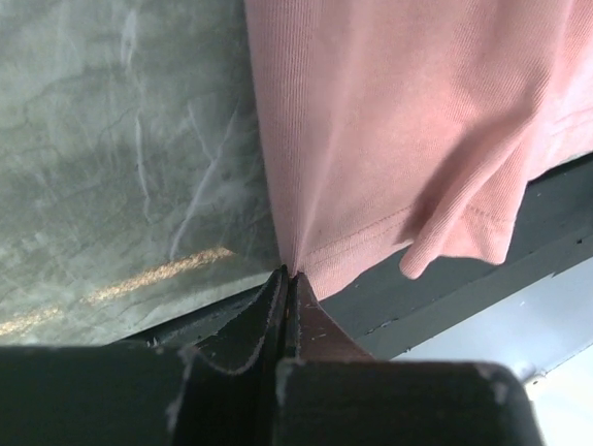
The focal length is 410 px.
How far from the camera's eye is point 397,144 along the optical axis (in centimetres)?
13.5

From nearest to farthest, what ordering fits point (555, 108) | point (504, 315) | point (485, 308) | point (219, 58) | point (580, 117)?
point (219, 58), point (555, 108), point (580, 117), point (485, 308), point (504, 315)

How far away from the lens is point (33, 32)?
7.9cm

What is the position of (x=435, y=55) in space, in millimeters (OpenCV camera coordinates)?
(42, -50, 121)

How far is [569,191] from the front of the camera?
0.759ft

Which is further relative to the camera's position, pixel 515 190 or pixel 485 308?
pixel 485 308

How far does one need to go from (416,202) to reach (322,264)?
0.150ft

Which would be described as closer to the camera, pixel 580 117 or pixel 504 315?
pixel 580 117

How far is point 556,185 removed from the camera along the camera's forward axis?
21.9 cm

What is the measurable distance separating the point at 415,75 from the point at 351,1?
3.5cm

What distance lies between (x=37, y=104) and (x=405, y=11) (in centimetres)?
9.2

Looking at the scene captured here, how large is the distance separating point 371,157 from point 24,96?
94 mm

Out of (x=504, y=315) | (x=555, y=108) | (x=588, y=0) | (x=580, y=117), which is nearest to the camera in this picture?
(x=588, y=0)

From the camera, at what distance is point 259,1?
9.0 centimetres

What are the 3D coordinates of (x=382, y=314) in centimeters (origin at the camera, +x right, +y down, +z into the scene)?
(4.7, 5.0, 21.7)

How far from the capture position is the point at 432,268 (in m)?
0.212

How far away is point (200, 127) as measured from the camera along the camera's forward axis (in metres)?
0.106

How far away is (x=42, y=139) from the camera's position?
0.300 feet

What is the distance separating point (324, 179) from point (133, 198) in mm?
56

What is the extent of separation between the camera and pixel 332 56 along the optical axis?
4.00 inches

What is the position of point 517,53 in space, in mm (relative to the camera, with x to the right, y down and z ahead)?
(72, -55, 130)

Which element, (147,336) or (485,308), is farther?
(485,308)

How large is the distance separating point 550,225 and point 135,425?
27.8 centimetres
